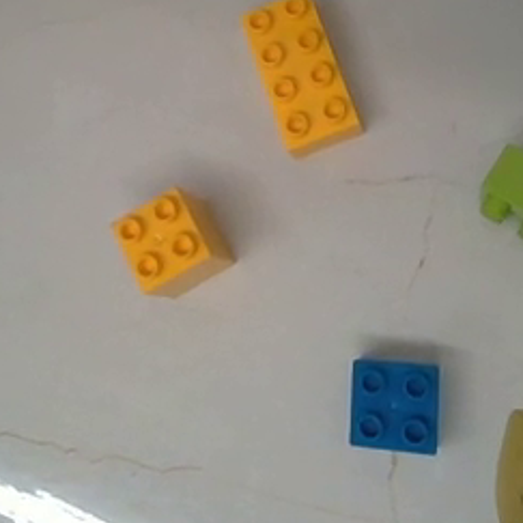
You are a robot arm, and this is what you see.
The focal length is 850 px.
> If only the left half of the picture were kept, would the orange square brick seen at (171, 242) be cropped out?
no
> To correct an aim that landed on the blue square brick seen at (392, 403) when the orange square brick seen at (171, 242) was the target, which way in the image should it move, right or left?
left
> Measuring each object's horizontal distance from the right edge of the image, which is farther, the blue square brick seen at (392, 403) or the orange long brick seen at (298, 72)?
the orange long brick
